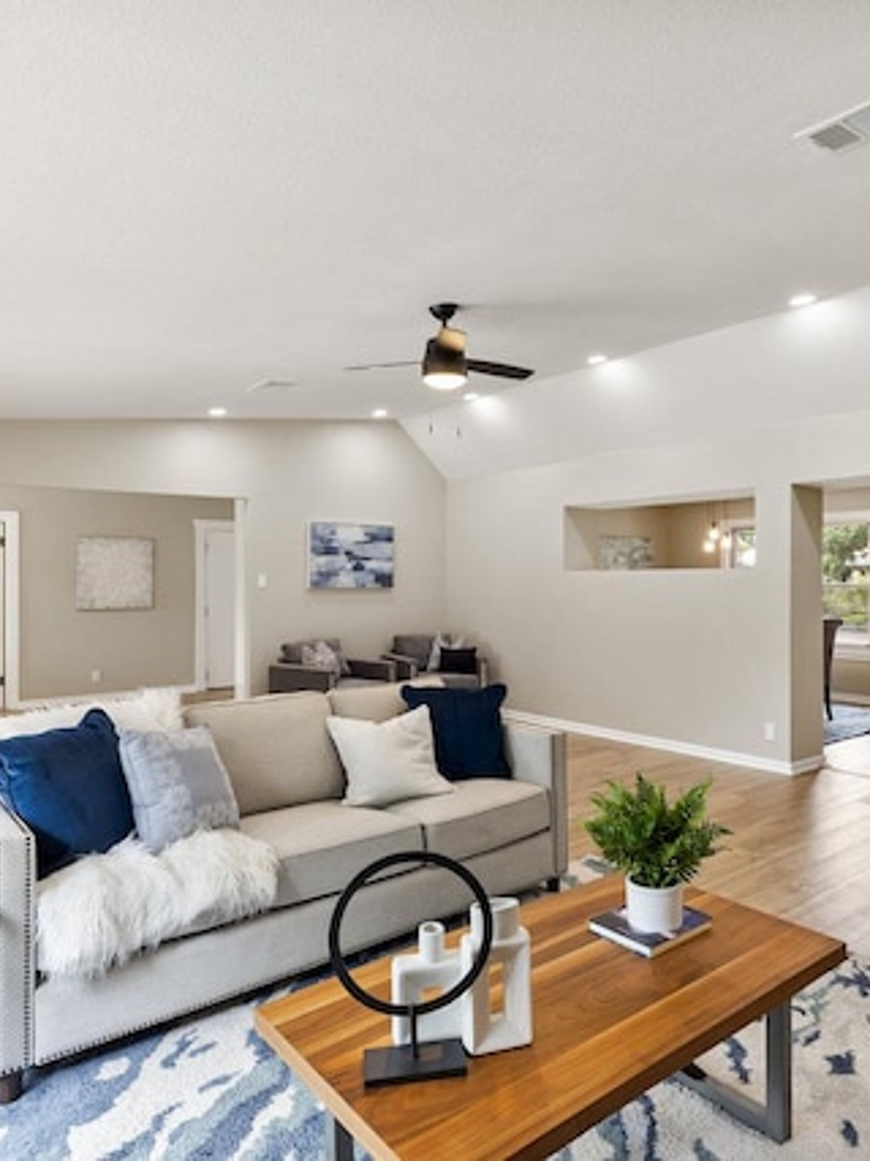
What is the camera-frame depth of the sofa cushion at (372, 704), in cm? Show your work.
Edges: (329, 706), (405, 702)
Actual span across the line of sight ≈ 32.0 cm
Span in pixels = sqrt((405 - 329)^2 + (706 - 702)^2) = 76 px
Focal length ≈ 840 px
Depth = focal length * actual span / span in pixels = 840 * 32.0 / 76 = 353.7 cm
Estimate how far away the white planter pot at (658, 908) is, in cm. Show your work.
Edges: (624, 908), (684, 908)
Actual span across the line of sight ≈ 14.0 cm
Span in pixels = 684 - 624 = 60 px
Depth = focal length * actual span / span in pixels = 840 * 14.0 / 60 = 196.0 cm
